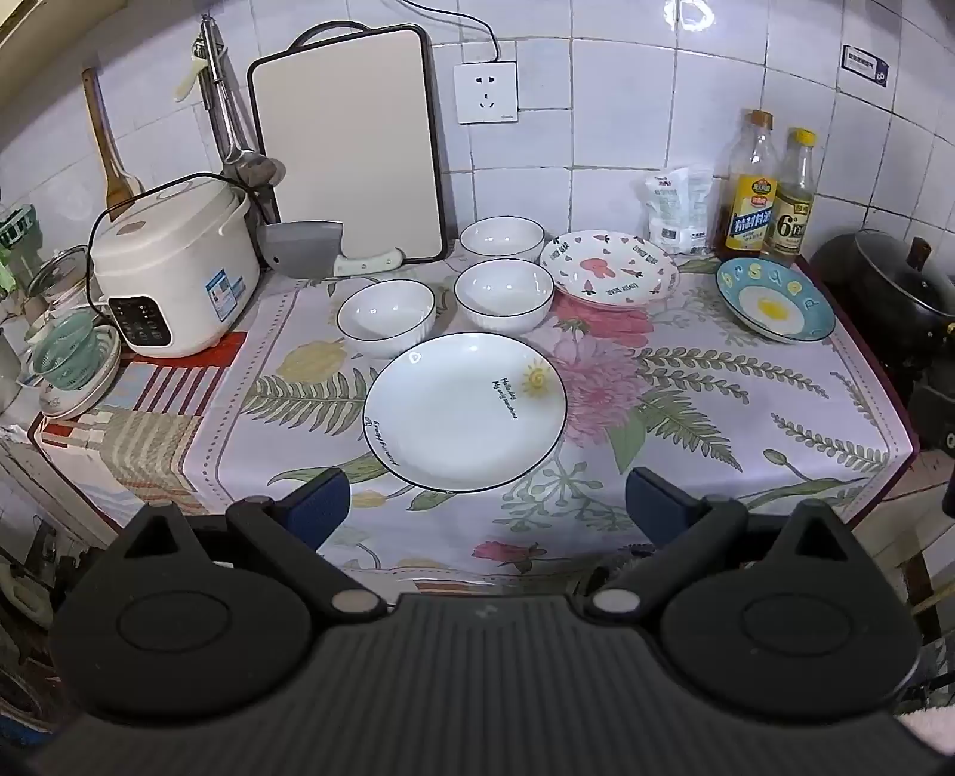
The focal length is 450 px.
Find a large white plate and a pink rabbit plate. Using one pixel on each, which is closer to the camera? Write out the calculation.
Large white plate: at (462, 413), depth ≈ 46.9 cm
Pink rabbit plate: at (612, 270), depth ≈ 62.8 cm
Compare the depths: 46.9 < 62.8
Closer: large white plate
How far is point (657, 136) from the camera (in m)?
0.57
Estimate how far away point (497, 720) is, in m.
0.04
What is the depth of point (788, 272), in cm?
58.3
